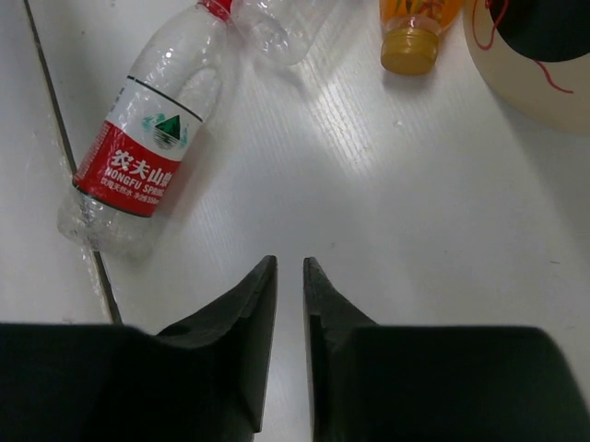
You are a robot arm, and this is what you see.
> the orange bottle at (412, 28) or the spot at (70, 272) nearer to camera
The orange bottle at (412, 28).
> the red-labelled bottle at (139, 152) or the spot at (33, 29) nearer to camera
The red-labelled bottle at (139, 152).
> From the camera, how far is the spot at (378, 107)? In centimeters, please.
28.6 cm.
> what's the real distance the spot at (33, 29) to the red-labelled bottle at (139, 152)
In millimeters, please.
216 mm.
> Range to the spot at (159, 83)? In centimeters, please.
26.4 cm.
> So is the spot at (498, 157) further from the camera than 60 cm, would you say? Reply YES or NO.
NO.
